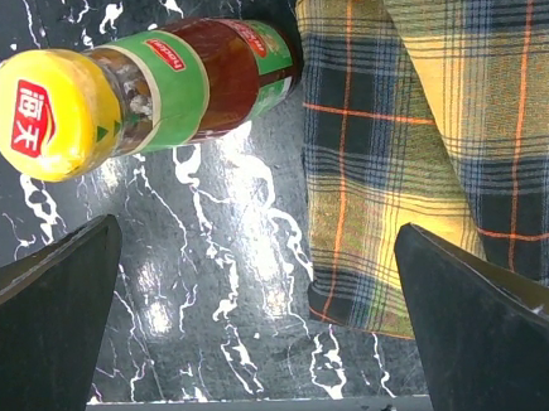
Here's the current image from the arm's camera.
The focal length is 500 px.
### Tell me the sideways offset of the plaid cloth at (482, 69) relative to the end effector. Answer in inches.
right: 4.0

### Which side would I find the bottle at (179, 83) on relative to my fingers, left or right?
left

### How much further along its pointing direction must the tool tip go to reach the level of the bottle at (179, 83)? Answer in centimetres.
4.0

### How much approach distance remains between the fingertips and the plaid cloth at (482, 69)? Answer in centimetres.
9.2

